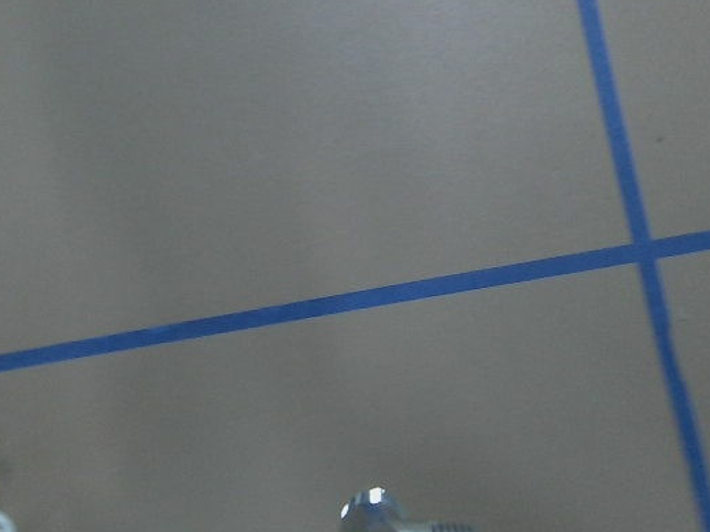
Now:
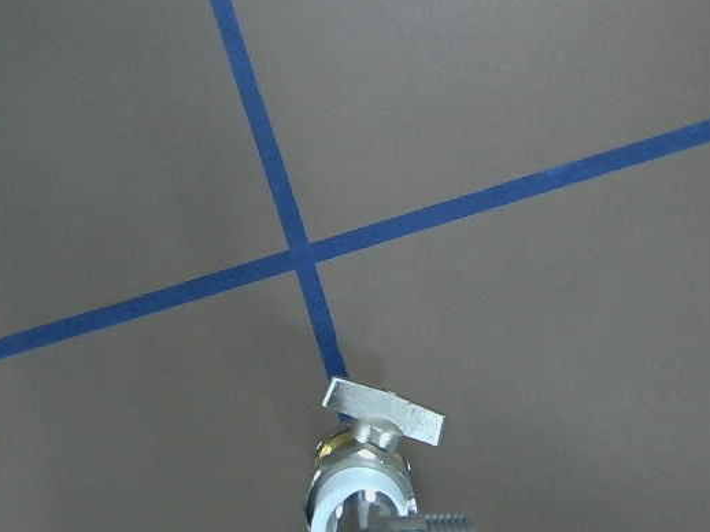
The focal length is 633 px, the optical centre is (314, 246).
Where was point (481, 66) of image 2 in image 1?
[313, 199]
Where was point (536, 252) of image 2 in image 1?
[348, 363]
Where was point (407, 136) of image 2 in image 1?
[248, 255]
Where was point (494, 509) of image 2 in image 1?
out of view
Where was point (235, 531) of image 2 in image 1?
out of view
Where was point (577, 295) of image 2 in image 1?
[381, 402]
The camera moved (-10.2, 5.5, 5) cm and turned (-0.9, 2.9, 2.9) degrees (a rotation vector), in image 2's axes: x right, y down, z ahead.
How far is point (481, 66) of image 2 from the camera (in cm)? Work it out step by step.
Same point in image 1: (313, 199)
Lens distortion: small
Without the rotation = (313, 199) rotated by (0.9, -2.9, -2.9) degrees = (278, 190)
Disparity in x = 278 − 481 = -203 px
Pixels from centre = 278 − 314 = -36 px
Depth = (focal length × move right − pixels from centre × move ahead) / disparity = (633 × (-10.2) − (-36) × 5) / (-203) = (-6456.6 − (-180)) / (-203) = -6276.6 / (-203) = 30.9 cm
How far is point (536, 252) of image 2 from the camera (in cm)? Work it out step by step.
Same point in image 1: (348, 363)
Lens distortion: small
Without the rotation = (348, 363) rotated by (0.9, -2.9, -2.9) degrees = (321, 352)
Disparity in x = 321 − 536 = -215 px
Pixels from centre = 321 − 314 = 7 px
Depth = (focal length × move right − pixels from centre × move ahead) / disparity = (633 × (-10.2) − 7 × 5) / (-215) = (-6456.6 − 35) / (-215) = -6491.6 / (-215) = 30.2 cm
